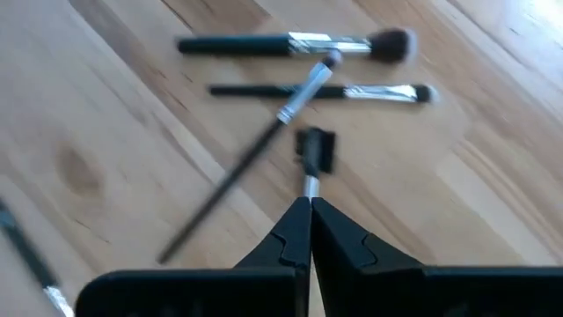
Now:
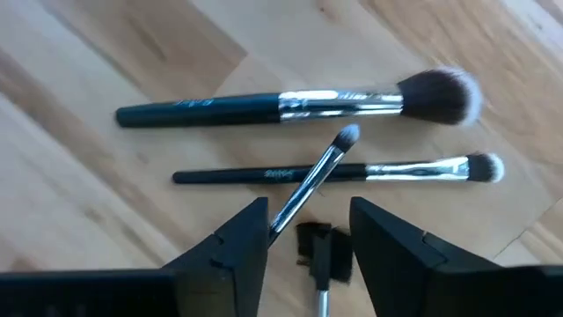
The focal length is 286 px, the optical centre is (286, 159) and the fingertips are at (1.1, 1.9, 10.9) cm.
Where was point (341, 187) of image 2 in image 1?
[328, 104]
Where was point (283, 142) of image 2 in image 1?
[289, 71]
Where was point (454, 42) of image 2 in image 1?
[403, 21]
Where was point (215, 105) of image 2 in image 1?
[247, 39]
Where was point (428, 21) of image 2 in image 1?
[390, 11]
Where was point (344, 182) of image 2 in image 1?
[329, 100]
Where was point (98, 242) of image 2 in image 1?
[142, 141]
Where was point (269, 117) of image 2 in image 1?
[281, 50]
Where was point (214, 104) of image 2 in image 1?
[246, 39]
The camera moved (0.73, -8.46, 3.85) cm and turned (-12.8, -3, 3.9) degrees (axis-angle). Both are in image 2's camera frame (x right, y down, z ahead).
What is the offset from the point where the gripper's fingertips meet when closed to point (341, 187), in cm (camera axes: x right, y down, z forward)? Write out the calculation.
Same point in image 1: (328, 104)
Lens distortion: small
With the camera's turn undone = (328, 104) rotated by (12.8, 3, -3.9) degrees = (341, 29)
Disparity in y = 29 − 187 = -158 px
Pixels from centre = 29 − 159 = -130 px
Depth = (focal length × move down − pixels from centre × move ahead) ÷ disparity = (286 × (-8.46) − (-130) × 3.85) ÷ (-158) = (-2419.56 − (-500.5)) ÷ (-158) = -1919.06 ÷ (-158) = 12.1 cm
Right of the camera = (x − centre x) × depth ÷ focal length = (341 − 286) × 12.1 ÷ 286 = 2.3 cm
Down from the camera = (y − centre y) × depth ÷ focal length = (187 − 159) × 12.1 ÷ 286 = 1.2 cm
Offset = (right, down, depth) − fingertips = (2.3, 1.2, 12.1) − (1.1, 1.9, 10.9) = (1.2, -0.7, 1.2) cm
Between the fingers? maybe
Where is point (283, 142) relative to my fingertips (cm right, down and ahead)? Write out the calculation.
Same point in image 1: (289, 71)
Lens distortion: small
With the camera's turn undone = (289, 71) rotated by (12.8, 3, -3.9) degrees = (296, -6)
Disparity in y = -6 − 142 = -148 px
Pixels from centre = -6 − 159 = -165 px
Depth = (focal length × move down − pixels from centre × move ahead) ÷ disparity = (286 × (-8.46) − (-165) × 3.85) ÷ (-148) = (-2419.56 − (-635.25)) ÷ (-148) = -1784.31 ÷ (-148) = 12.1 cm
Right of the camera = (x − centre x) × depth ÷ focal length = (283 − 286) × 12.1 ÷ 286 = -0.1 cm
Down from the camera = (y − centre y) × depth ÷ focal length = (142 − 159) × 12.1 ÷ 286 = -0.7 cm
Offset = (right, down, depth) − fingertips = (-0.1, -0.7, 12.1) − (1.1, 1.9, 10.9) = (-1.2, -2.6, 1.2) cm
Between the fingers? no
